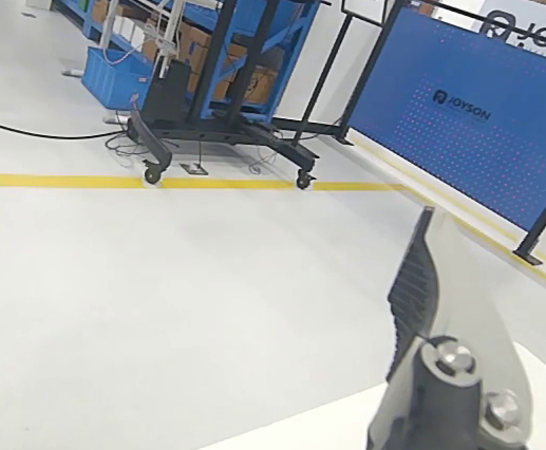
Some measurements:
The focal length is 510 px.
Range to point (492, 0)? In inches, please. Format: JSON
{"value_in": 184.2}
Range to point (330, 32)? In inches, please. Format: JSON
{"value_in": 129.8}
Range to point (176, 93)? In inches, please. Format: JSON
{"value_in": 96.6}
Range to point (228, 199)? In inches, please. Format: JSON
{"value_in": 93.2}
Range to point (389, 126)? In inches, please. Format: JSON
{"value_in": 149.4}
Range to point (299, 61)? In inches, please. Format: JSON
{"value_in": 130.4}
